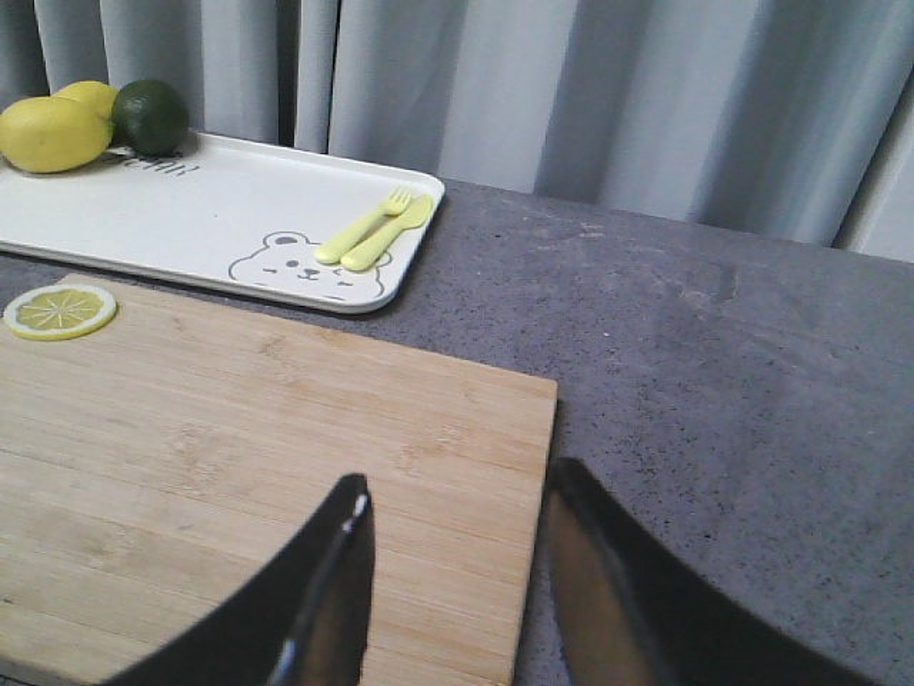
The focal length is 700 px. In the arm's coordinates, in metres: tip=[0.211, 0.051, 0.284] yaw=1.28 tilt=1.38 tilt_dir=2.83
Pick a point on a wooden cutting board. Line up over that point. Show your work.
Wooden cutting board: pixel (173, 439)
Spot straight below the gripper: below the image
Offset right in the image ≈ -0.129 m
Offset up in the image ≈ 0.186 m
Image right, in the arm's axes = (cos(yaw), sin(yaw)) = (cos(1.28), sin(1.28)) = (0.287, 0.958)
Image up, in the arm's axes = (-sin(yaw), cos(yaw)) = (-0.958, 0.287)
Move = offset right × image right + offset up × image up = -0.129 × (0.287, 0.958) + 0.186 × (-0.958, 0.287) = (-0.215, -0.070) m
New position = tip + move = (0.211, 0.051) + (-0.215, -0.070) = (-0.004, -0.019) m
Length of the move = √((-0.215)² + (-0.070)²) = 0.226 m
Lined up before moving (within 0.02 m)? 0.226 ≥ 0.02, so no
